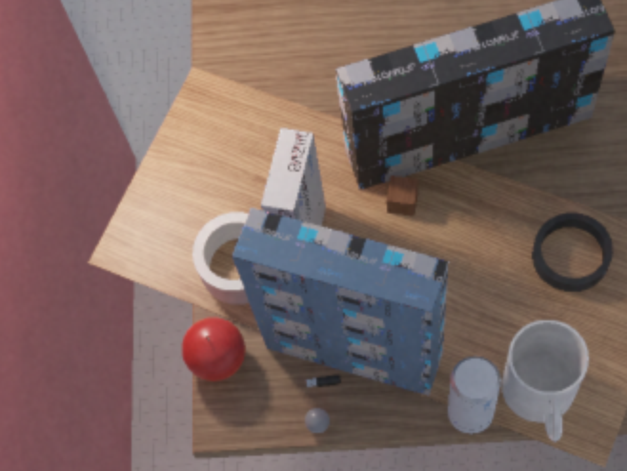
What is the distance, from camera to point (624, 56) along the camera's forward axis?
154.5cm

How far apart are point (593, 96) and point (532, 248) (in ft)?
0.656

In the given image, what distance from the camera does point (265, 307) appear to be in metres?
1.279

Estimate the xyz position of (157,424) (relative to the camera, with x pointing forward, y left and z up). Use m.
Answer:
(2.250, 0.299, -0.360)

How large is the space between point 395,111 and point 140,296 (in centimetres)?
113.3

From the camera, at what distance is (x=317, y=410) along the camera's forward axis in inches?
53.51

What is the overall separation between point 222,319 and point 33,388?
0.415 meters

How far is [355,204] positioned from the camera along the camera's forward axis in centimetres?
149.0

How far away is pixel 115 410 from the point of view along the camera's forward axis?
213.1 cm

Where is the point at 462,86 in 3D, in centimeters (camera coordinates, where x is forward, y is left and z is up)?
(134.4, -16.6, 16.5)

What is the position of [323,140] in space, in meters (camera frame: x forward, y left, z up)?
(1.531, -0.012, 0.121)

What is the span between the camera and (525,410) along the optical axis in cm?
133.3

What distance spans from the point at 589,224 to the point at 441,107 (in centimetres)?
23.4

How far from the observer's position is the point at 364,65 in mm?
1344

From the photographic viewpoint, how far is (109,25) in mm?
2627

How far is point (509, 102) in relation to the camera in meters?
1.410
